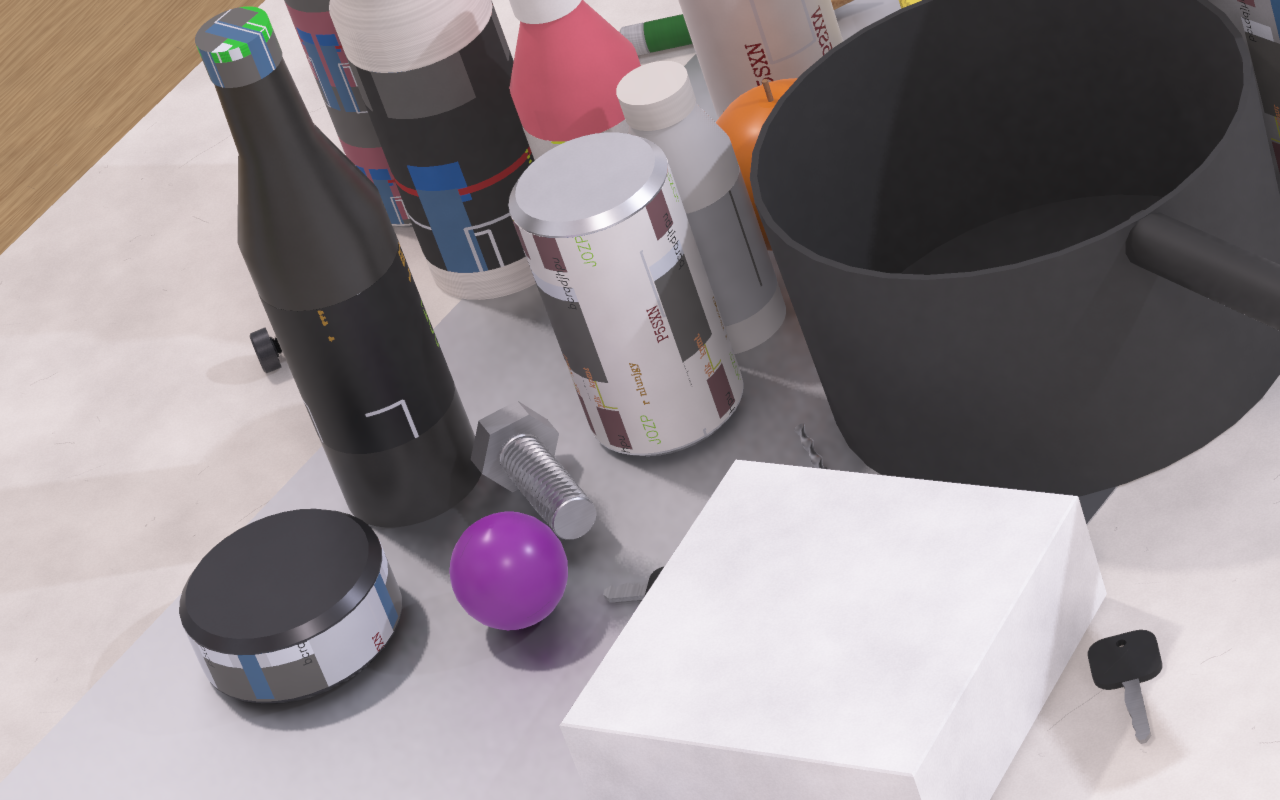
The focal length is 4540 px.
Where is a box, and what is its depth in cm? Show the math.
Pixel: (840, 642)
Endpoints: (622, 630), (1085, 630)
Apparent size = 1085 - 622 = 463 px
True size: about 17.2 cm
Depth = focal length * true size / apparent size = 4540 * 17.2 / 463 = 168.7 cm
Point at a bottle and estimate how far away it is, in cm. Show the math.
Pixel: (337, 291)
Endpoints: (258, 292), (396, 237)
Apparent size = sqrt((396 - 258)^2 + (292 - 237)^2) = 149 px
True size: about 5.9 cm
Depth = focal length * true size / apparent size = 4540 * 5.9 / 149 = 179.8 cm
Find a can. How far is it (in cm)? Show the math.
Pixel: (290, 606)
Endpoints: (193, 648), (388, 564)
Apparent size = sqrt((388 - 193)^2 + (648 - 564)^2) = 212 px
True size: about 8.3 cm
Depth = focal length * true size / apparent size = 4540 * 8.3 / 212 = 177.7 cm
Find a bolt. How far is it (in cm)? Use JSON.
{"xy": [532, 467], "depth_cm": 183.0}
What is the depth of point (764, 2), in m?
1.937
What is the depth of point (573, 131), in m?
1.876
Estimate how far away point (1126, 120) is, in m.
1.869
